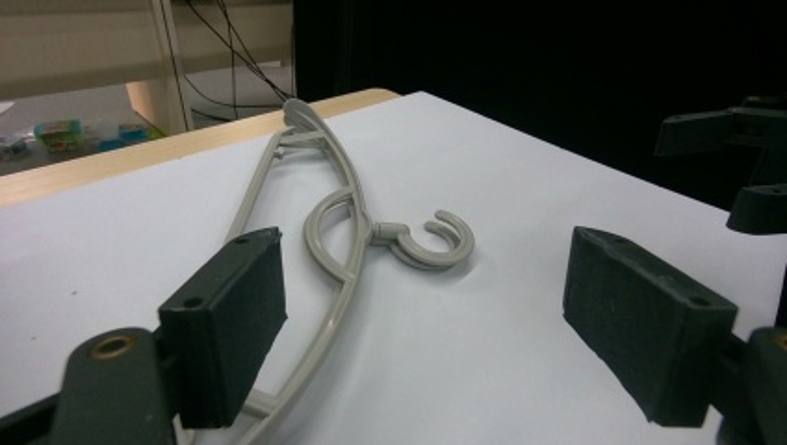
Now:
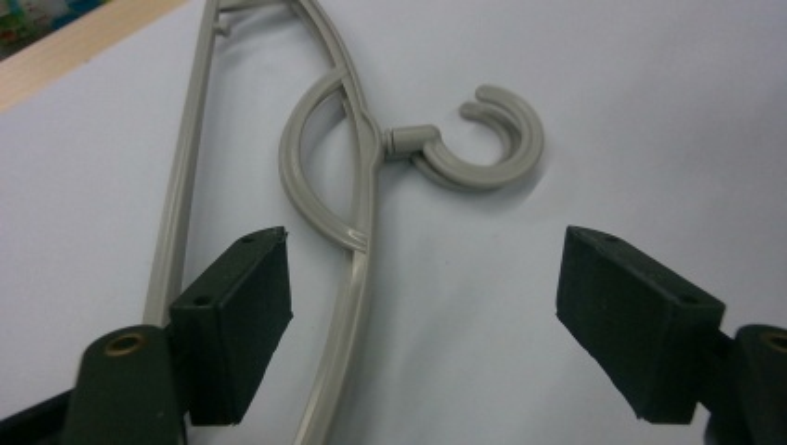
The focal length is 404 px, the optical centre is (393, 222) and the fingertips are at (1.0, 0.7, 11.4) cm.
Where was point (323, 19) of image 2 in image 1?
[346, 160]
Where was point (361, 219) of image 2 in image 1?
[351, 266]
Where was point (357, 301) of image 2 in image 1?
[342, 308]
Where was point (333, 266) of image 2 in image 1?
[326, 296]
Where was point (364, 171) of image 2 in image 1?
[358, 243]
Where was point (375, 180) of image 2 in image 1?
[364, 250]
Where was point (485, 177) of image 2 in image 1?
[436, 257]
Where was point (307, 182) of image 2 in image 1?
[320, 243]
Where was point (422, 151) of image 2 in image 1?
[396, 239]
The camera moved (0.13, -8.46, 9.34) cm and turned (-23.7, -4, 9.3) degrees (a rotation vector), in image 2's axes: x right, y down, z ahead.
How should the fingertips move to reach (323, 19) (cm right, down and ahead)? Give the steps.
In image 1: (346, 160)
Lens distortion: small
With the camera's turn undone = (346, 160) rotated by (23.7, 4, -9.3) degrees = (343, -24)
Disparity in y = -24 - 19 = -43 px
Pixels from centre = -24 - 222 = -246 px
Depth = (focal length * move down - pixels from centre * move ahead) / disparity = (404 * (-8.46) - (-246) * 9.34) / (-43) = (-3417.84 - (-2297.64)) / (-43) = -1120.2 / (-43) = 26.1 cm
Right of the camera = (x - centre x) * depth / focal length = (323 - 393) * 26.1 / 404 = -4.5 cm
Down from the camera = (y - centre y) * depth / focal length = (19 - 222) * 26.1 / 404 = -13.1 cm
Offset = (right, down, depth) - fingertips = (-4.5, -13.1, 26.1) - (1.0, 0.7, 11.4) = (-5.5, -13.8, 14.7) cm
Between the fingers? no
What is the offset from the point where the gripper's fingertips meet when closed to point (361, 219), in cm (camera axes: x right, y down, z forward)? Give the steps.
In image 1: (351, 266)
Lens distortion: small
With the camera's turn undone = (351, 266) rotated by (23.7, 4, -9.3) degrees = (372, 100)
Disparity in y = 100 - 219 = -119 px
Pixels from centre = 100 - 222 = -122 px
Depth = (focal length * move down - pixels from centre * move ahead) / disparity = (404 * (-8.46) - (-122) * 9.34) / (-119) = (-3417.84 - (-1139.48)) / (-119) = -2278.36 / (-119) = 19.1 cm
Right of the camera = (x - centre x) * depth / focal length = (361 - 393) * 19.1 / 404 = -1.5 cm
Down from the camera = (y - centre y) * depth / focal length = (219 - 222) * 19.1 / 404 = -0.1 cm
Offset = (right, down, depth) - fingertips = (-1.5, -0.1, 19.1) - (1.0, 0.7, 11.4) = (-2.5, -0.8, 7.7) cm
Between the fingers? no
